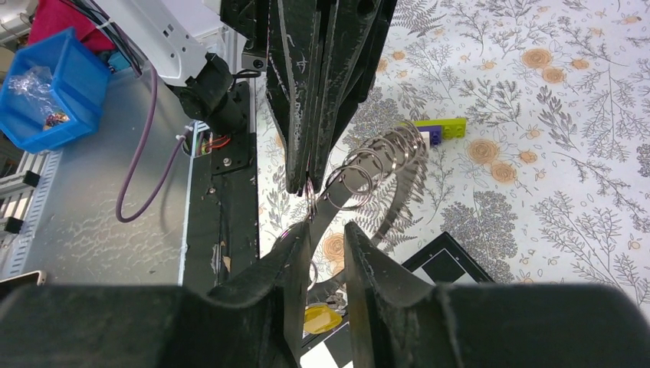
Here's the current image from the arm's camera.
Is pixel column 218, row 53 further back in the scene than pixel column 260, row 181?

yes

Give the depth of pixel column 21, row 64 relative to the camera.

It's roughly 0.718 m from the lens.

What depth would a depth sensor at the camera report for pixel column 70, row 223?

Depth: 0.613 m.

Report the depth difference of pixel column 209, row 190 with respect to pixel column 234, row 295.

Around 0.480 m, I think.

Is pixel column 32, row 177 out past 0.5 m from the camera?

yes

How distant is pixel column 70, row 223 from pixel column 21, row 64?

That's roughly 0.401 m.

